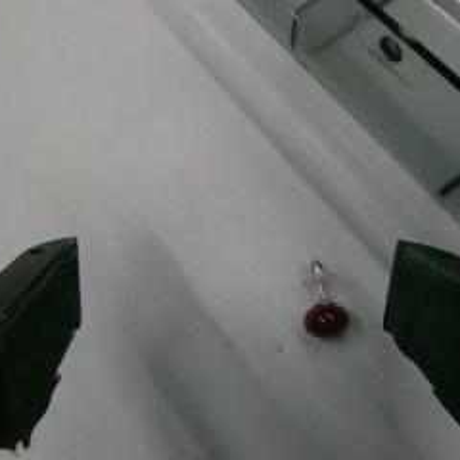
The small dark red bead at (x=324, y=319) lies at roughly 4.2 in from the camera.
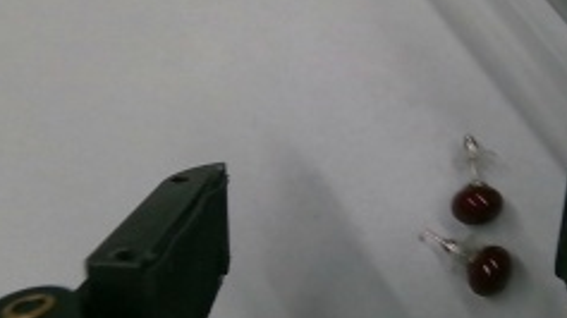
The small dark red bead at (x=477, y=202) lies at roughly 4.5 in from the camera.
